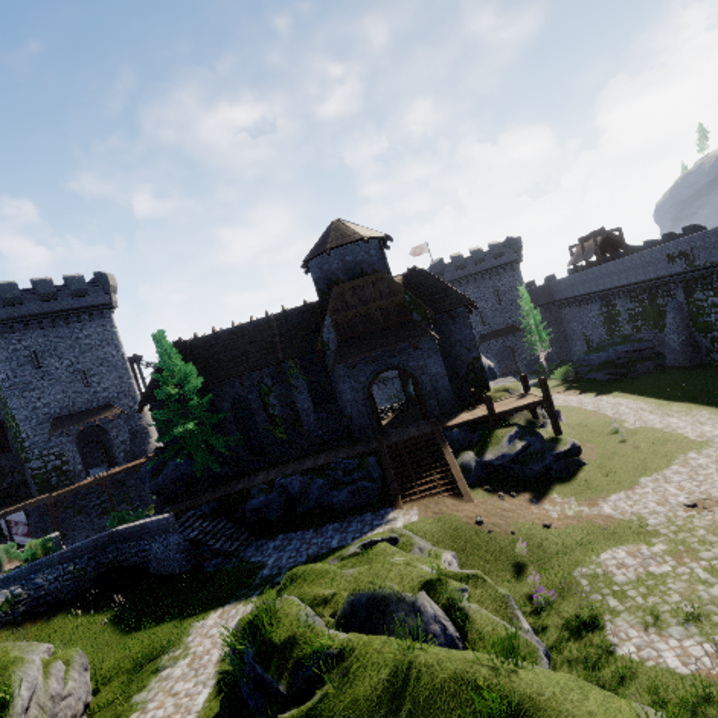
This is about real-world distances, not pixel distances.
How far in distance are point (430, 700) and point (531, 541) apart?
1203 centimetres

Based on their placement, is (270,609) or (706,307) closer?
(270,609)

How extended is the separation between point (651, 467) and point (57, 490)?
41975 millimetres

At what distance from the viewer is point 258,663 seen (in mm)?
10153

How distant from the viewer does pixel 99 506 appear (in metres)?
40.7

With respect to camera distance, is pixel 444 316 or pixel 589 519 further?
pixel 444 316

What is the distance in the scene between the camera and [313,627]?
10.9 m

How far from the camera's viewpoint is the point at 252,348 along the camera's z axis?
3137cm

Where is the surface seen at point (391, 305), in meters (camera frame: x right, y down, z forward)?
(1.82, -3.03, 27.96)

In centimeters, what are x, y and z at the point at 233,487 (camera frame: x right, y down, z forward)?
(-688, 705, 2664)

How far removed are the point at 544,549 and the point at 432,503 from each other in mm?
5026

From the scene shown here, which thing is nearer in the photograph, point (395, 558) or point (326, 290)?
point (395, 558)

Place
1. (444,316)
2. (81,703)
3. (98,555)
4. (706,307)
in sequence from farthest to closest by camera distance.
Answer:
(706,307) → (444,316) → (98,555) → (81,703)

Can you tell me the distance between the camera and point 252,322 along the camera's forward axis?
3241cm

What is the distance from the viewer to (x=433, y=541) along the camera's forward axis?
18.5 metres

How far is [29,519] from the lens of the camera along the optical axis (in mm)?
37655

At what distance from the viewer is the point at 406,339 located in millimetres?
27314

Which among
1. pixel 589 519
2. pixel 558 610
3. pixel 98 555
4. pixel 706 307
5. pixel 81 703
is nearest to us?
pixel 81 703

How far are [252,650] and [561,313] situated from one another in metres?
62.9

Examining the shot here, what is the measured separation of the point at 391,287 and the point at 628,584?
59.7 feet

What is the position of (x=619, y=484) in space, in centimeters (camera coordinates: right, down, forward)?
(1177, 567, 2203)

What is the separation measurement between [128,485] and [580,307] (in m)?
52.8

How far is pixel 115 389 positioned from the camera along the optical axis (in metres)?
43.9
